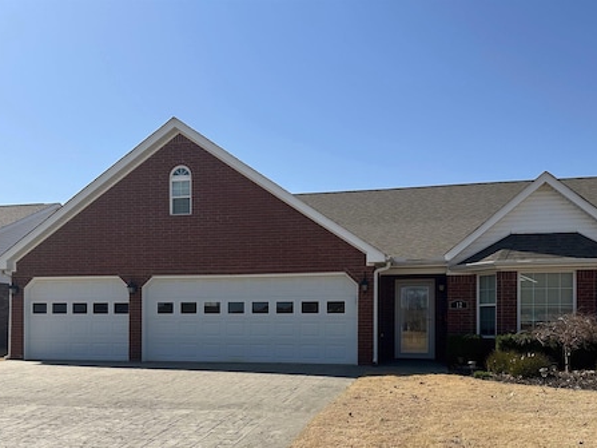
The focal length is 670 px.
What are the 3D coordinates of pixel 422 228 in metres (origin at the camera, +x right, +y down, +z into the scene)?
(3.90, 0.13, 20.89)

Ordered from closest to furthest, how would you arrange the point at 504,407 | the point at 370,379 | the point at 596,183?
the point at 504,407, the point at 370,379, the point at 596,183

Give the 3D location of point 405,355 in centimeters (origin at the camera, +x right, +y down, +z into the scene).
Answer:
(326, 399, 2026)

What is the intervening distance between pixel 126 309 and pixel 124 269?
120cm

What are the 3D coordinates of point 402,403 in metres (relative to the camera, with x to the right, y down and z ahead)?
(1.83, 3.15, 11.71)

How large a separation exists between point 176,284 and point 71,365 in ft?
11.9

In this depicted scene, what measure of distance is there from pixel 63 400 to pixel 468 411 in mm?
7364

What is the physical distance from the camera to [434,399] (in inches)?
476

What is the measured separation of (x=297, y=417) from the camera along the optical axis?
10493 mm

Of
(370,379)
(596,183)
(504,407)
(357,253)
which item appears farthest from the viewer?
(596,183)

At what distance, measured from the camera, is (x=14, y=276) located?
20.4 m

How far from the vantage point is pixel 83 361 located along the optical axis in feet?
63.9

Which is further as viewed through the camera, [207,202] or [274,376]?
[207,202]

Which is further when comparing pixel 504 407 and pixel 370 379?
pixel 370 379

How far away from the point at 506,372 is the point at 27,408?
10.1 m

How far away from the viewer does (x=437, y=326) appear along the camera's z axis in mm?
19799

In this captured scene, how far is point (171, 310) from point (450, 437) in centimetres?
1201

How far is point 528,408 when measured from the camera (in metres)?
11.0

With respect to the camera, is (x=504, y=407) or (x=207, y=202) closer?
(x=504, y=407)

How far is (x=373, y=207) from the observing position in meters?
23.5

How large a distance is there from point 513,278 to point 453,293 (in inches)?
73.1

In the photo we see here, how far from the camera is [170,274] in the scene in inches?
758

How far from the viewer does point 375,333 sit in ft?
58.2
